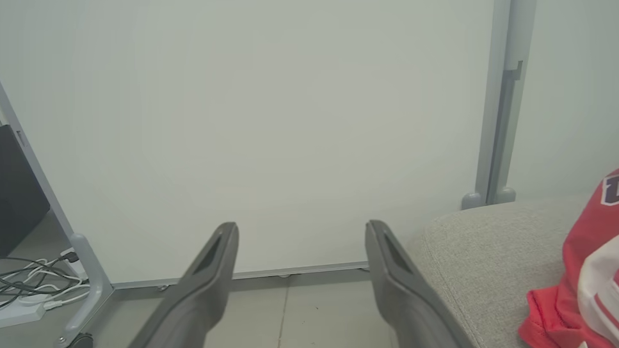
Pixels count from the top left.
- The point at (248, 287) — depth?
- 33 in
- I need to know which of the point at (141, 77) and the point at (176, 338) is farther from the camera.
- The point at (141, 77)
- So how far is the point at (248, 287) from the point at (141, 77)?
- 23 in
- At what distance from the camera does the point at (56, 112) appear?
- 25 in
- How much distance separates the camera from the point at (495, 215)?
- 16 in
- Can you tell me whether the point at (476, 234) or the point at (265, 135) is closer to the camera?
- The point at (476, 234)
- distance from the point at (56, 112) to the point at (495, 215)?
- 32 in
